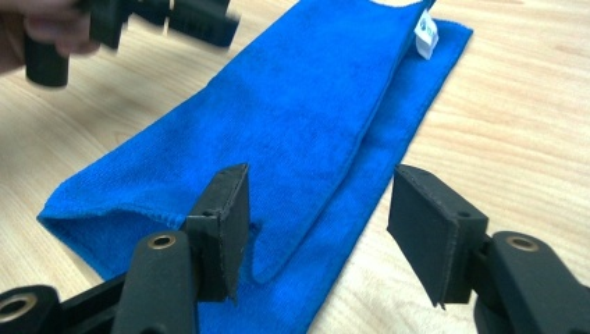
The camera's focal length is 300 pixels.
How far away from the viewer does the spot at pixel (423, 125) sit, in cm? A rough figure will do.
20 cm
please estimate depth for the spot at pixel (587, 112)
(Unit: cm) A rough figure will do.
18 cm
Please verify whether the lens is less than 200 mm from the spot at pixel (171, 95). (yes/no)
no
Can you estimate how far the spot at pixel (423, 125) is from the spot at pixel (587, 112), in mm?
96 mm
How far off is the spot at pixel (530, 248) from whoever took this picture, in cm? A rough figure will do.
6 cm
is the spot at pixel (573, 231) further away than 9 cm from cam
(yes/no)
yes
